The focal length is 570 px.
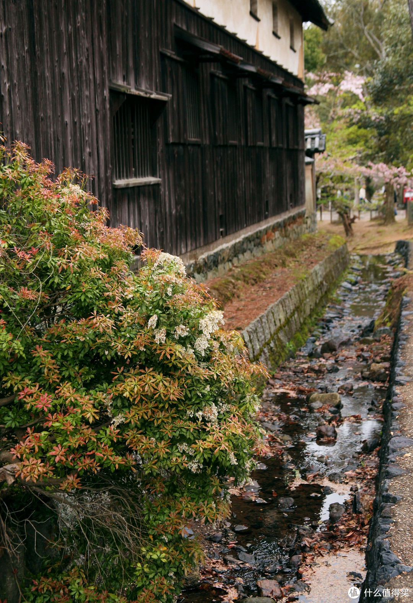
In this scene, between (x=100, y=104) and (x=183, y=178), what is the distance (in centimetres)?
310

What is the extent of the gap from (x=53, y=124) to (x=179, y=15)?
4.86m

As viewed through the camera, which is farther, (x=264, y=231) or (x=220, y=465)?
(x=264, y=231)

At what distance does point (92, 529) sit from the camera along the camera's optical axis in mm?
3660

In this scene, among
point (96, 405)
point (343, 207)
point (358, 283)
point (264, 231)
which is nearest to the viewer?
point (96, 405)

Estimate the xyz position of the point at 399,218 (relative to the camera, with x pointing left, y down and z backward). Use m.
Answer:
(-11.20, -4.78, -33.06)

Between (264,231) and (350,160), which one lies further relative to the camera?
(350,160)

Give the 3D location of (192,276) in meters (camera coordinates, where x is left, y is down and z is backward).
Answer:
(0.25, -0.44, -10.05)

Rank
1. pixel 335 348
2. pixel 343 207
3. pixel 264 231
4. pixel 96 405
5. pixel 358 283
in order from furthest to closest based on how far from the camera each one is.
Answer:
pixel 343 207
pixel 358 283
pixel 264 231
pixel 335 348
pixel 96 405

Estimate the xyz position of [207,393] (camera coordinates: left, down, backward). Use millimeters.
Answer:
(-6, 576, -3564)

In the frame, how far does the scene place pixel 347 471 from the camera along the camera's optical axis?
6746 mm

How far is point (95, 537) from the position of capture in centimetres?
359

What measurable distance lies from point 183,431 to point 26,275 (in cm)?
138

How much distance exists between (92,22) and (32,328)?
15.0 feet

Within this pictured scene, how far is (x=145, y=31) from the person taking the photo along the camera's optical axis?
316 inches

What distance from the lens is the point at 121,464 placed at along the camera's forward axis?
3525 millimetres

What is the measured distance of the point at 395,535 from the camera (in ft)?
13.6

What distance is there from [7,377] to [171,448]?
1.06 m

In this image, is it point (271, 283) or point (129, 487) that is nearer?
point (129, 487)

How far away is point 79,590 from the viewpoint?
356 cm

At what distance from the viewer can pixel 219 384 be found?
367 centimetres

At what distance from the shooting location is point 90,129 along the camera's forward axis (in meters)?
6.48

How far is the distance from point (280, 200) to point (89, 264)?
1449 cm
